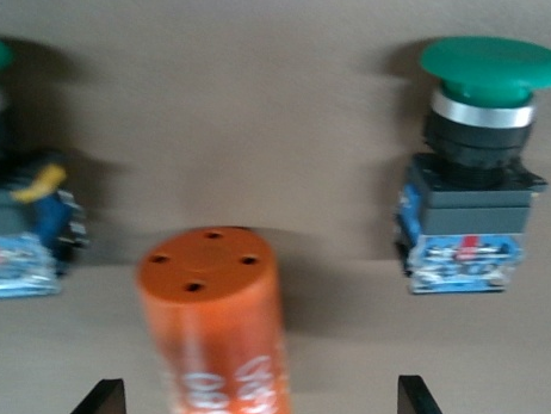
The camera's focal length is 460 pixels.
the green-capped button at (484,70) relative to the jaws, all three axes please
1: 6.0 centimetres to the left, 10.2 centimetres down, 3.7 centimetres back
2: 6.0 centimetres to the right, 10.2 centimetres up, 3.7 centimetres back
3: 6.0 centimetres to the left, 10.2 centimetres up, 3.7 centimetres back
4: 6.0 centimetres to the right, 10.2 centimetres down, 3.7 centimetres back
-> 2
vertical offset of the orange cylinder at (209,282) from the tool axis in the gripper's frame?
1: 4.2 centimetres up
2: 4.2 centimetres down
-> 1
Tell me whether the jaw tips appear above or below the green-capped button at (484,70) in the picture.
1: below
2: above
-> 1
